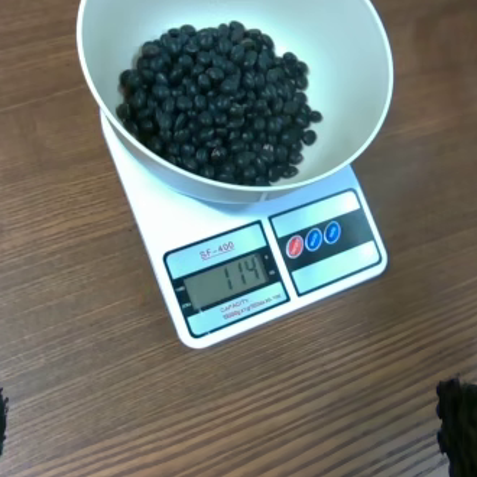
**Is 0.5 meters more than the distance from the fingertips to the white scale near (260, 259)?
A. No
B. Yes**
B

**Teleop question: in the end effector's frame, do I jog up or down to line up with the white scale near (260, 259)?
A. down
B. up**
A

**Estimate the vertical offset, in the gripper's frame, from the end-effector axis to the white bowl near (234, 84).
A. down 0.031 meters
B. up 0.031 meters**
B

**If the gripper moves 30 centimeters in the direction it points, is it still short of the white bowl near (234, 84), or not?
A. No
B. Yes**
A

